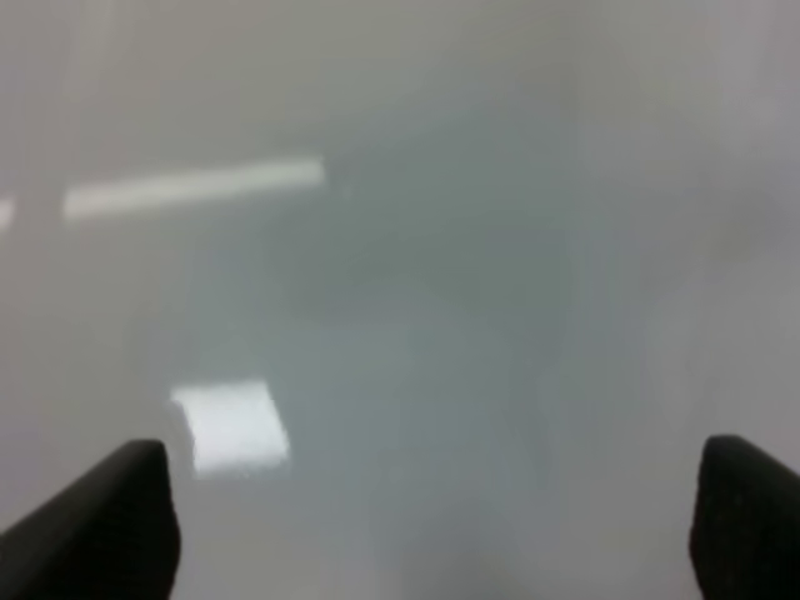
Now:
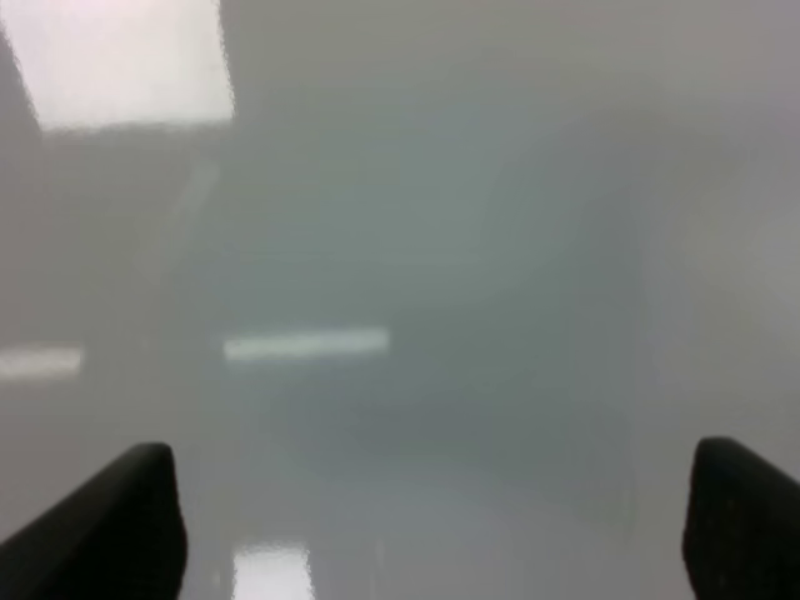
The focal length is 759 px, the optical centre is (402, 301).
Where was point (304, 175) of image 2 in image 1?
[180, 141]
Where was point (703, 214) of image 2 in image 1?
[619, 162]
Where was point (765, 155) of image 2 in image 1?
[687, 98]
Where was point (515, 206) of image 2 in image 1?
[421, 162]
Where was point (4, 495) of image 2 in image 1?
out of view
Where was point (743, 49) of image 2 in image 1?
out of view
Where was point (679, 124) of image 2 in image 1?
[597, 67]
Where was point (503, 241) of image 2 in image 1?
[409, 199]
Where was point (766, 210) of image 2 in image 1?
[685, 155]
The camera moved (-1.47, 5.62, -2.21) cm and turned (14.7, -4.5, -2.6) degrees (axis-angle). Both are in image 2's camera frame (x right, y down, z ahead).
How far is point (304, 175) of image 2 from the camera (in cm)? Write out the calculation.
In image 1: (180, 141)
Lens distortion: small
With the camera's turn undone = (180, 141) rotated by (-14.7, 4.5, 2.6) degrees = (250, 331)
Parallax in y = 331 - 175 = 156 px
Pixels from centre = 331 - 301 = 30 px
Depth = (focal length * move down - pixels from centre * move ahead) / parallax = (759 * 5.62 - 30 * (-2.21)) / 156 = (4265.58 - (-66.3)) / 156 = 4331.88 / 156 = 27.8 cm
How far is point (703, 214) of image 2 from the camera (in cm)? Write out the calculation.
In image 1: (619, 162)
Lens distortion: small
With the camera's turn undone = (619, 162) rotated by (-14.7, 4.5, 2.6) degrees = (684, 369)
Parallax in y = 369 - 214 = 155 px
Pixels from centre = 369 - 301 = 68 px
Depth = (focal length * move down - pixels from centre * move ahead) / parallax = (759 * 5.62 - 68 * (-2.21)) / 155 = (4265.58 - (-150.28)) / 155 = 4415.86 / 155 = 28.5 cm
